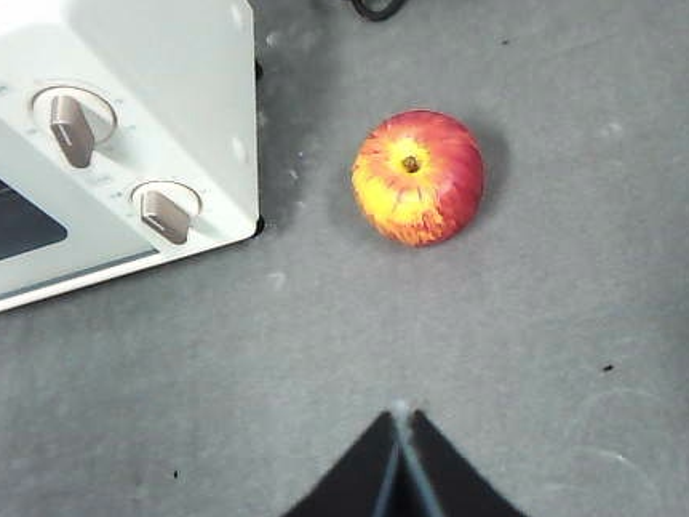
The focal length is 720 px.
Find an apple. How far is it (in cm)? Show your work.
Pixel: (418, 167)
Opposite edges: (359, 207), (478, 148)
Apparent span = sqrt((478 - 359)^2 + (207 - 148)^2) = 133 px
True span: about 7.3 cm
Distance from the camera = focal length * true span / apparent span = 720 * 7.3 / 133 = 39.5 cm
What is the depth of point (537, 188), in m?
0.43
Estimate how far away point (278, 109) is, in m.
0.54
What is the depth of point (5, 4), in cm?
30.2
